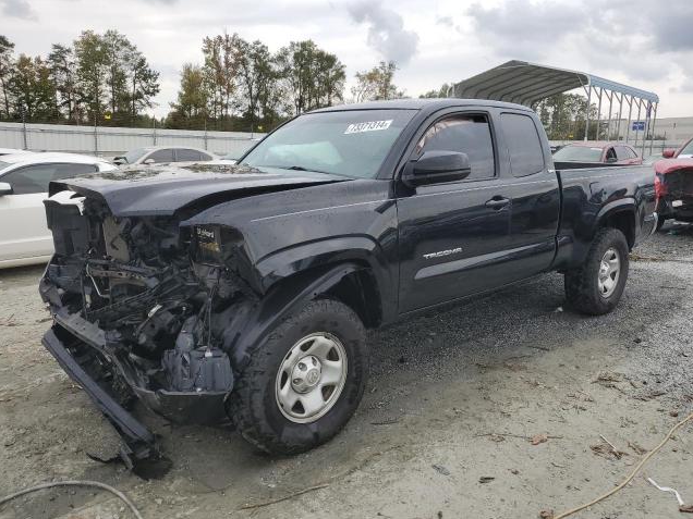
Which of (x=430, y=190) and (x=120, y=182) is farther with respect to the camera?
(x=430, y=190)

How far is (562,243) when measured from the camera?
4.92 metres

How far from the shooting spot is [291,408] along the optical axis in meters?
3.09

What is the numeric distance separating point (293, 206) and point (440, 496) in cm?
161

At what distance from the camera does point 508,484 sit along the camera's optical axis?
2.95m

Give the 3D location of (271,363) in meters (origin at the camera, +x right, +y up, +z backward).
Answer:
(-0.36, -0.51, -2.88)

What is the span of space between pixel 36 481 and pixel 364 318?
1942 millimetres

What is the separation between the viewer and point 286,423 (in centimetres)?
305

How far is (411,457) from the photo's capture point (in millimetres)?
3185

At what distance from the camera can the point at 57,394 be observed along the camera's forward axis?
392 centimetres

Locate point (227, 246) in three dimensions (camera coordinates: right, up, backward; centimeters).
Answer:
(-57, 6, -283)

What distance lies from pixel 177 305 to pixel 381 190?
1339 mm

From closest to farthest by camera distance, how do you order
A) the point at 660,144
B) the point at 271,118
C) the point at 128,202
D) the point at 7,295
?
the point at 128,202, the point at 7,295, the point at 660,144, the point at 271,118

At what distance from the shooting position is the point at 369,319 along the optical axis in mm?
3605

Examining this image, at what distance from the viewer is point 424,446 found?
3300 mm

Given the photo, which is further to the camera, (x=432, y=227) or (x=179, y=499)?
(x=432, y=227)

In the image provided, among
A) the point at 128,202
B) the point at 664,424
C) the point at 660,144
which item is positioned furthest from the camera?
the point at 660,144

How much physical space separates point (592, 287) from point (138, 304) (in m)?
4.05

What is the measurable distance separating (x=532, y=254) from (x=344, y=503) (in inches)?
102

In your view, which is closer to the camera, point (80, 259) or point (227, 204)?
point (227, 204)

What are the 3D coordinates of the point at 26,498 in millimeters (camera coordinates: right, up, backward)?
(-1529, -1146, -2821)

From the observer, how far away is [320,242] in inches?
122

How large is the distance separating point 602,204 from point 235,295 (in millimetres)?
3700
